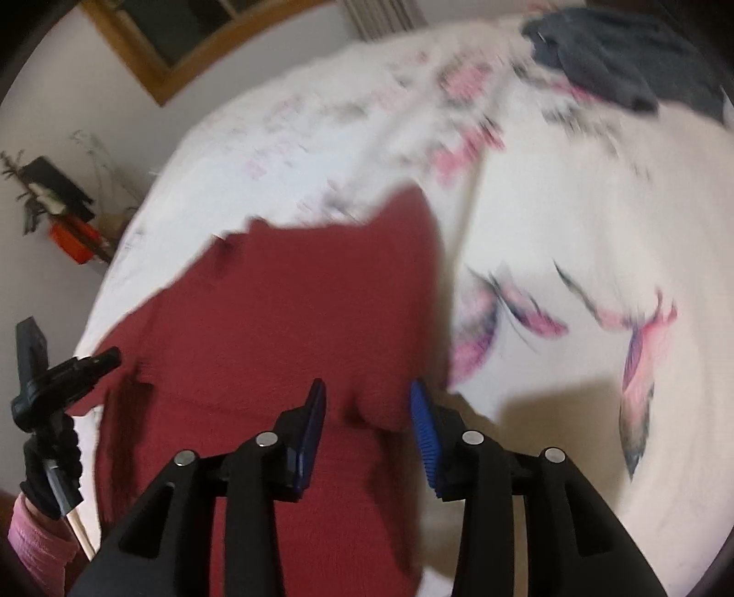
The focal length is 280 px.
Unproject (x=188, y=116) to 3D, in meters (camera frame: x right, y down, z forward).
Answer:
(-1.250, -1.377, 1.321)

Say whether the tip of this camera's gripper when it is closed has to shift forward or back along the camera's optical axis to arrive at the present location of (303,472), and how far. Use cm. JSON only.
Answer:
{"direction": "back", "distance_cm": 5.7}

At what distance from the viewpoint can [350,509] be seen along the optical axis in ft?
0.43

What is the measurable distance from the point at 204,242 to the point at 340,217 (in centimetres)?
27.0

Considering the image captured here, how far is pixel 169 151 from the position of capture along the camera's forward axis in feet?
5.03

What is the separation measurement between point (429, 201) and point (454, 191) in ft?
0.12

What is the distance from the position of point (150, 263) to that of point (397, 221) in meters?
0.56

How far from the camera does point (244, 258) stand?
27.7cm

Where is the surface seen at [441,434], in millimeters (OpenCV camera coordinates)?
(23, 38, 81)

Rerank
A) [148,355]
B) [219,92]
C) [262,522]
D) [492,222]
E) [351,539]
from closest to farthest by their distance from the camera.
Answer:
[262,522], [351,539], [492,222], [148,355], [219,92]

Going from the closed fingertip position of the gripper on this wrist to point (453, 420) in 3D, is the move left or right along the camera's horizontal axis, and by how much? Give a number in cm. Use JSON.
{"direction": "right", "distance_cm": 2.8}

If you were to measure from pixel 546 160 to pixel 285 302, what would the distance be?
0.869 feet

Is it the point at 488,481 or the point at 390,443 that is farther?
the point at 390,443

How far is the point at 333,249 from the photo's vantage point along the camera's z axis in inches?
8.76

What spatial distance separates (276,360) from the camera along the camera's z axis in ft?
0.67

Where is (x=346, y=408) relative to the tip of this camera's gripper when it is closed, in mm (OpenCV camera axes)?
(-13, 19, 27)

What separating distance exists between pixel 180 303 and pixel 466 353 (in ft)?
1.13

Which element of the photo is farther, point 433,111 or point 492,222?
point 433,111

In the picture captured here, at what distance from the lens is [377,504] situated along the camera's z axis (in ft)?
0.42

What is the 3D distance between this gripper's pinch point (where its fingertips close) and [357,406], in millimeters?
28

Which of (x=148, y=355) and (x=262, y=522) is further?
(x=148, y=355)

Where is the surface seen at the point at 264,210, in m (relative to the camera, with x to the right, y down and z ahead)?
(-0.143, -0.144, 0.360)

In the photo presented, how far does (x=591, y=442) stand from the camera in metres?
0.10

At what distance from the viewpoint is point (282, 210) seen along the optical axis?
332 mm

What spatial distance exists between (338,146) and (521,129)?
0.26 metres

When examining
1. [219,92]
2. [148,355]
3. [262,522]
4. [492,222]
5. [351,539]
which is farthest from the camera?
[219,92]

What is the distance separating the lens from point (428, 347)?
0.16m
